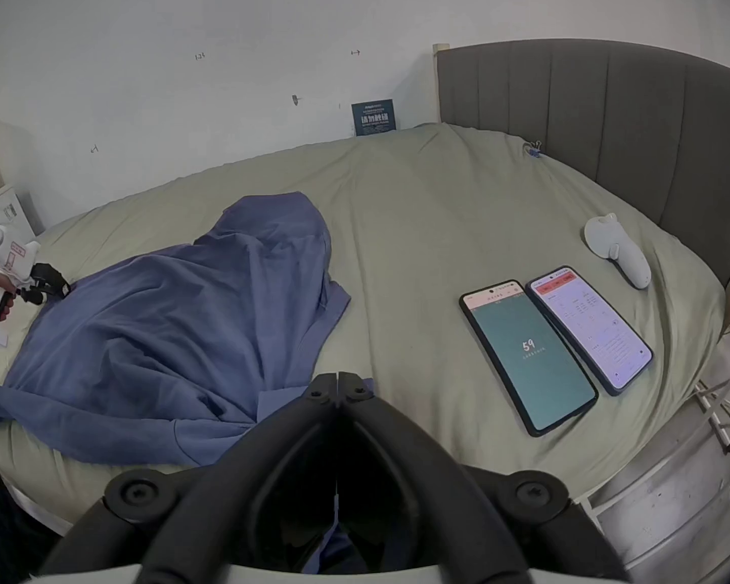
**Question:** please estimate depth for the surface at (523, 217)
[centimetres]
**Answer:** 40.0 centimetres

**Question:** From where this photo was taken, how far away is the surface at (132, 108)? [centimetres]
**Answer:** 74.8 centimetres

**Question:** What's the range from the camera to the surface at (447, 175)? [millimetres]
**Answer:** 537 millimetres

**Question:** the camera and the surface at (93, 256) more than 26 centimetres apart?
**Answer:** Yes

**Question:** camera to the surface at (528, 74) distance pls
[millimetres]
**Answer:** 468 millimetres

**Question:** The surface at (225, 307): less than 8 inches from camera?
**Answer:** No

